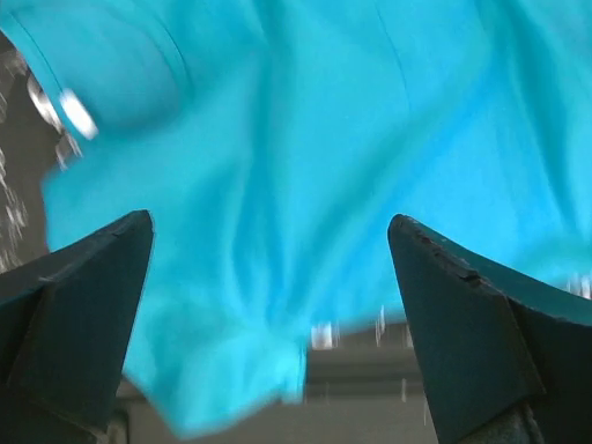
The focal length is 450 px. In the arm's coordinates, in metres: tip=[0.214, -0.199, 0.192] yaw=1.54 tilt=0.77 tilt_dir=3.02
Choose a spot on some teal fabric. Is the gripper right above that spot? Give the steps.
Teal fabric: at (300, 65)
Going straight down, the gripper lands at: (253, 174)
Error right in the image: about 0.033 m
Error up in the image: about 0.076 m
Image right, in the arm's axes = (cos(yaw), sin(yaw)) = (cos(1.54), sin(1.54)) = (0.031, 1.000)
Image up, in the arm's axes = (-sin(yaw), cos(yaw)) = (-1.000, 0.031)
Move = error right * image right + error up * image up = 0.033 * (0.031, 1.000) + 0.076 * (-1.000, 0.031) = (-0.075, 0.035) m
New position = tip + move = (0.214, -0.199) + (-0.075, 0.035) = (0.139, -0.164) m
Length of the move = sqrt((-0.075)^2 + 0.035^2) = 0.083 m
Lined up (within 0.02 m)? 0.083 >= 0.02, so no
